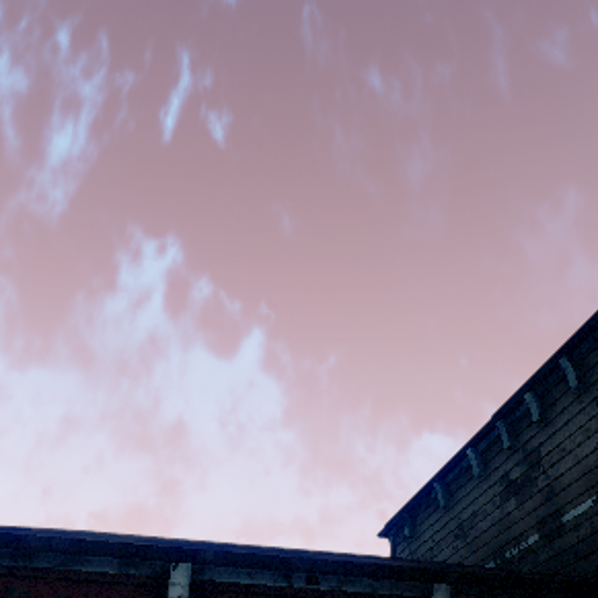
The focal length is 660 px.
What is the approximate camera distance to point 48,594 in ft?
15.0

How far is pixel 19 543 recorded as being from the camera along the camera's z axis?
178 inches

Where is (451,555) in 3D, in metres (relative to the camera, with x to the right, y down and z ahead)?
(2.87, 4.94, 12.24)

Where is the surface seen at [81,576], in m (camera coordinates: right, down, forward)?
(-1.66, 2.12, 4.70)

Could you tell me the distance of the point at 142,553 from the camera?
4702 millimetres

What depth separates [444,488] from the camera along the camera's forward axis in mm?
12951

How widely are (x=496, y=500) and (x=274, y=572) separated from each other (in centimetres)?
710

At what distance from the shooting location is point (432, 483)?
13.1 metres

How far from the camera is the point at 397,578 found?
5085 millimetres

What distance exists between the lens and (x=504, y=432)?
10999mm

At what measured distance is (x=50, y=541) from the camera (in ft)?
15.0

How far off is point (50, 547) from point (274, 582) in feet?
5.73

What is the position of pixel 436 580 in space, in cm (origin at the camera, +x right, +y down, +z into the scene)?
(110, 229, 515)

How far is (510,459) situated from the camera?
1090cm
